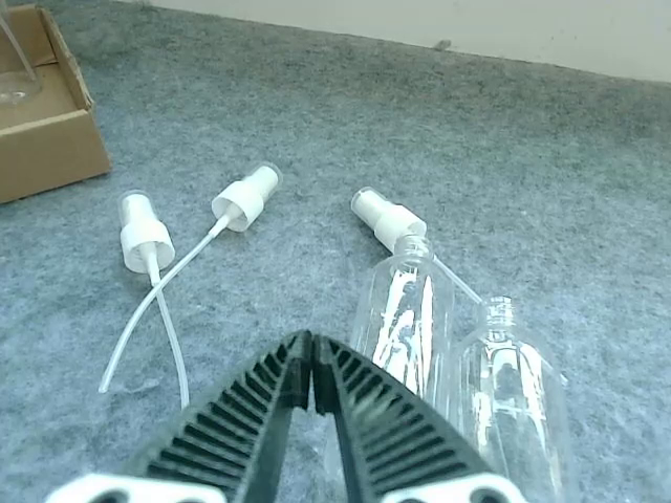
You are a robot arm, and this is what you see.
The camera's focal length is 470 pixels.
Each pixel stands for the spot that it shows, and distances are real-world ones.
Input: What's the spatial distance between the point at (x=178, y=38) and the point at (x=650, y=431)?
Output: 41.9 centimetres.
Input: At what distance from the camera does the point at (x=650, y=431) appear?
Output: 19.8 centimetres.
Input: Distance of the point at (x=104, y=227) from the lens?
Output: 25.3 centimetres.
Input: Range to the point at (x=510, y=287)?
Output: 24.4 centimetres.
Input: Of the two, the point at (x=553, y=454) and the point at (x=178, y=38), which is closest to the camera?
Output: The point at (x=553, y=454).
Input: Estimate the camera's range to the point at (x=545, y=461).
Output: 15.4 centimetres.
Input: distance camera the point at (x=70, y=473)
Output: 17.4 centimetres.
